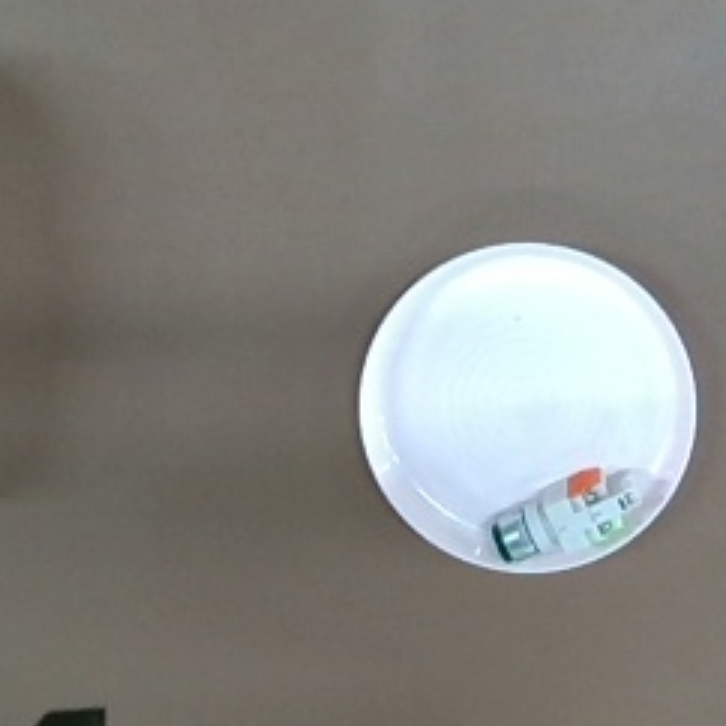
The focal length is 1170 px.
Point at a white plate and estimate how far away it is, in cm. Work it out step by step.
Location: (508, 361)
Endpoints: (358, 409), (697, 409)
Apparent size = 697 - 358 = 339 px
Physical size ≈ 18.6 cm
Depth = focal length * physical size / apparent size = 1170 * 18.6 / 339 = 64.2 cm
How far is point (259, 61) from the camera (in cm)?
63.5
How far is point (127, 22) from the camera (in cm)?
63.6
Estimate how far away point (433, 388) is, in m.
0.64
